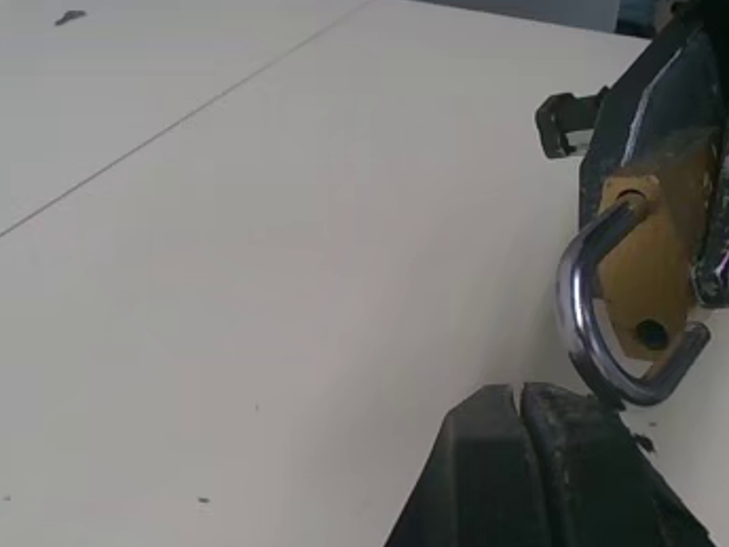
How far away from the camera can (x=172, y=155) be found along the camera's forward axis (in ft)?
1.22

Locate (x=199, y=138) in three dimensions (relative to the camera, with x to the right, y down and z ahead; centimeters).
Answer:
(-7.3, -6.0, 38.6)

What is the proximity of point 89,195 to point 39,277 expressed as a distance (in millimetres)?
57

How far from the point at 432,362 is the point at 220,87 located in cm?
23.4

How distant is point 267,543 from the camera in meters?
0.20

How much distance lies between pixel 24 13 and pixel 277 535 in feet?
1.37

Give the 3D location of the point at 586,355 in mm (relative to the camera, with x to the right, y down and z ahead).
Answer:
(26, 10, 94)

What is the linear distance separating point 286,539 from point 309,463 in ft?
0.08

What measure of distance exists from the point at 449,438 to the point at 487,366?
7.00 inches

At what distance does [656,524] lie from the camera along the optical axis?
0.06 metres

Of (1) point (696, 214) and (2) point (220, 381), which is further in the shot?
(2) point (220, 381)

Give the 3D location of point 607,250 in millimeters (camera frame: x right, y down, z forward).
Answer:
(29, -3, 98)

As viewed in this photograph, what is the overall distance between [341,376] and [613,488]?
18.5 cm

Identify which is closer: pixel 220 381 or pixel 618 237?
pixel 618 237

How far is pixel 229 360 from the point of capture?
25.7cm

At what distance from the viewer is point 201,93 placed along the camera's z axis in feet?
1.40

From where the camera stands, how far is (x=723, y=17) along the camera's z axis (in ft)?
0.45

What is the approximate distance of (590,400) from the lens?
8.9 centimetres

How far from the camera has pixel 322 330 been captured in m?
0.27

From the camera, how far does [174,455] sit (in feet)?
0.73
